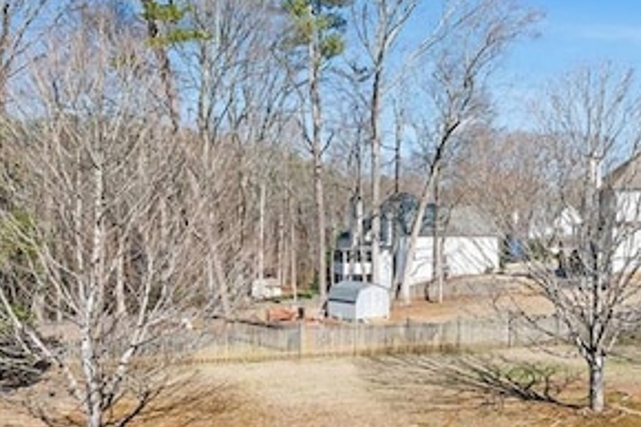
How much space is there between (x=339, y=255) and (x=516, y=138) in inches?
759

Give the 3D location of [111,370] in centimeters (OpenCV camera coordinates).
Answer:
(-279, 212, 937)

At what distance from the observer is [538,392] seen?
12.3 meters

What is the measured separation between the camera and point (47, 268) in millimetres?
8250

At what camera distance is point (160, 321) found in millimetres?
8760

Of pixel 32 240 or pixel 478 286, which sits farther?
pixel 478 286

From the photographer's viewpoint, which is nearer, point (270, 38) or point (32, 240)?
point (32, 240)

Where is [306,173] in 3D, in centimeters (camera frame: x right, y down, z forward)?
(-79, -230, 4125)

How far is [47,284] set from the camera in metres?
9.23

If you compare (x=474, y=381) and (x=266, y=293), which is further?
(x=266, y=293)

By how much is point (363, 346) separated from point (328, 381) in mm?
3126

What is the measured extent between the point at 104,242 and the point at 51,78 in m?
2.12

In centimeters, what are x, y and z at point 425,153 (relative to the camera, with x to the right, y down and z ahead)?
(426, -238, 2795)

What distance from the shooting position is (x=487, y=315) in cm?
2097

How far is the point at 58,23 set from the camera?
21.8 meters

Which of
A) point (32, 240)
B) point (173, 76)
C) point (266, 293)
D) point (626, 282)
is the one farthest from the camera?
point (266, 293)

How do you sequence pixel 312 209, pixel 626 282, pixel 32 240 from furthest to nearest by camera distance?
pixel 312 209, pixel 626 282, pixel 32 240

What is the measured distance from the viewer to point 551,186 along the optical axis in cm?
1052

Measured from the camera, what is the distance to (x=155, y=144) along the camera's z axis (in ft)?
30.5

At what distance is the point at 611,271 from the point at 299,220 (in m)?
35.3

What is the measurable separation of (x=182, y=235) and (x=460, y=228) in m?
28.7

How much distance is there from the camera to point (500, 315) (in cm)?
1826

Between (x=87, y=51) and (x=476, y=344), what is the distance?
11.8 metres
